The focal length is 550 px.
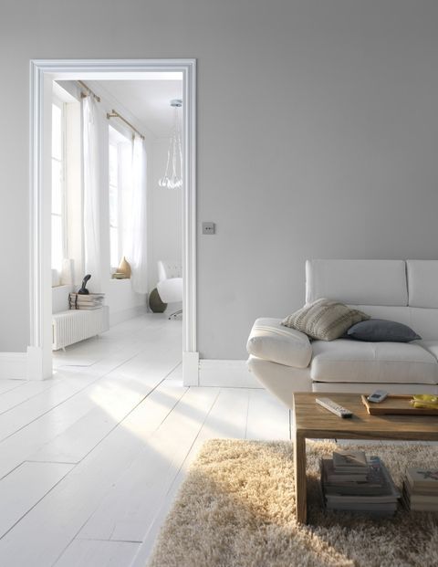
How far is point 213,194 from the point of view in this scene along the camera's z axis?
152 inches

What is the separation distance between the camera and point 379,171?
3771 millimetres

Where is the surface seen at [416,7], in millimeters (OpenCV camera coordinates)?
(1337, -1865, 3709)

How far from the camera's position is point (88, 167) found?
19.5 ft

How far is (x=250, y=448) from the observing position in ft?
8.13

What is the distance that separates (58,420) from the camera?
2984 mm

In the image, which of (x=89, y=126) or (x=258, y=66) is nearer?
(x=258, y=66)

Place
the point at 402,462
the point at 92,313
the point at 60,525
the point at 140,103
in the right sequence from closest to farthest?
the point at 60,525 → the point at 402,462 → the point at 92,313 → the point at 140,103

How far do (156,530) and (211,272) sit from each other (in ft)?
7.50

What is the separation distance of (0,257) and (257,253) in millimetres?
1892

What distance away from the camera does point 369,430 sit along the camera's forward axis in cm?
172

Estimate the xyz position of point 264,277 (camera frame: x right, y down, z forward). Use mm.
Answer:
(318, -45, 3859)

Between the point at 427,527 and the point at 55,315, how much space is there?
3.98 metres

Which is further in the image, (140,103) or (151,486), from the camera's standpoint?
(140,103)

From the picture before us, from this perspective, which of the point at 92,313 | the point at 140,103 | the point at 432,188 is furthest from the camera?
the point at 140,103

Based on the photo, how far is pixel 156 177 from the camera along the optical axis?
9203mm

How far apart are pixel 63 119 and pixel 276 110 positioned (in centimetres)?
298

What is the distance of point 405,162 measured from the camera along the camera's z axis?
148 inches

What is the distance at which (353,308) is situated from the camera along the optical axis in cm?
342

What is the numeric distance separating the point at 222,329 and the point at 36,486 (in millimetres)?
1965

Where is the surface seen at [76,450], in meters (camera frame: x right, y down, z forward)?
(-0.66, 0.77, 2.53)

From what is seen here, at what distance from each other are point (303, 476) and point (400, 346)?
1.35 m

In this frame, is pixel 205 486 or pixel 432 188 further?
pixel 432 188
